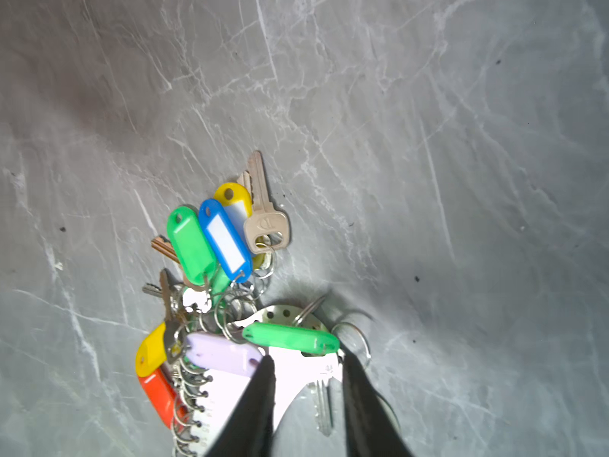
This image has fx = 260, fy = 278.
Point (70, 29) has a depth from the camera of 17.4 cm.
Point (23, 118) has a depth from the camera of 19.4 cm.
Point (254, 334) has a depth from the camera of 13.3 cm.
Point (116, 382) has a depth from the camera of 18.9 cm.
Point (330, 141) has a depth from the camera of 13.3 cm.
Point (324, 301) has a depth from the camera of 14.1 cm.
